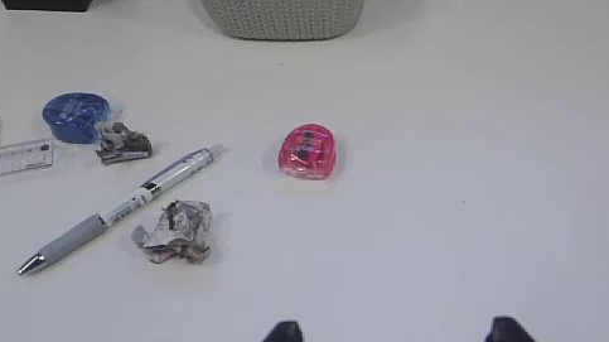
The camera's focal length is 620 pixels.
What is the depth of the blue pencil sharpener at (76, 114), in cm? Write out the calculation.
Physical span ~ 3.9 cm
Edges: (76, 92), (76, 143)
Span in the image = 143 - 92 = 51 px
Distance = focal length * physical span / span in the image = 620 * 3.9 / 51 = 47.4 cm
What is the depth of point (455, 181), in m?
0.43
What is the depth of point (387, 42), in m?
0.53
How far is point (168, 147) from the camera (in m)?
0.45
